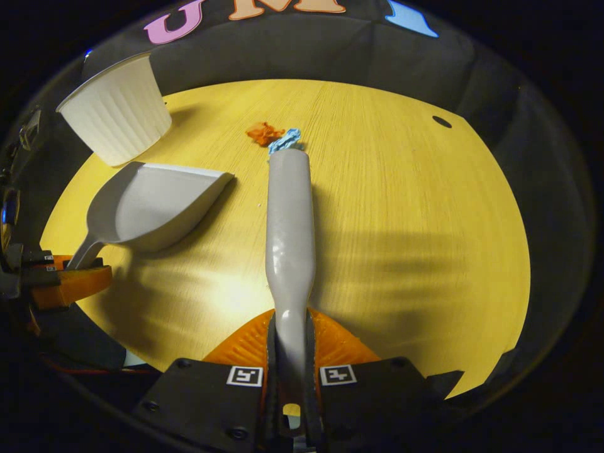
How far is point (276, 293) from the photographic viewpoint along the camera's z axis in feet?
0.369

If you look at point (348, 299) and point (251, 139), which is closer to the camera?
point (348, 299)

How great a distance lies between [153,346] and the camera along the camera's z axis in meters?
0.138

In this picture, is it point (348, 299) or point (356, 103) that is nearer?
point (348, 299)

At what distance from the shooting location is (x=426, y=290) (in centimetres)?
17.1

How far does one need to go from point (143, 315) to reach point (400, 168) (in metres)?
0.370

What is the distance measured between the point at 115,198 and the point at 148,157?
0.104m

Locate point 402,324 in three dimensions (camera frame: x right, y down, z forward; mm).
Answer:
(97, 99, 156)

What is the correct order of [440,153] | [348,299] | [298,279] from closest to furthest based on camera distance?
[298,279]
[348,299]
[440,153]

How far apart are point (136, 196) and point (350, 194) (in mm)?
285

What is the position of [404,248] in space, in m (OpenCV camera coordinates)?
(0.105, 0.023, 0.193)

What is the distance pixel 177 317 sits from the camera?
0.514 feet

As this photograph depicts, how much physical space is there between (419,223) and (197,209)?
23.6cm

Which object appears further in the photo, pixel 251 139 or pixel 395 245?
pixel 251 139

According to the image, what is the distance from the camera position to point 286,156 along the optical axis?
147 millimetres

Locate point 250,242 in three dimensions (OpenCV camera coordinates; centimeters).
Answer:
(-5.0, 1.7, 19.5)

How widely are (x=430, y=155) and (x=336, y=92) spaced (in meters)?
0.250

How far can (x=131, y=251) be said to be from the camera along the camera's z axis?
0.617 feet

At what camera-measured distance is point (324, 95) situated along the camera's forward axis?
348mm

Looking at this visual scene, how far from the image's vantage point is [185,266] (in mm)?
182

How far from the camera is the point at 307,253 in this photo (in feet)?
0.401

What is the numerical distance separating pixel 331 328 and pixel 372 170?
211 millimetres

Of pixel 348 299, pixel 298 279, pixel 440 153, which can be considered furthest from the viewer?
pixel 440 153
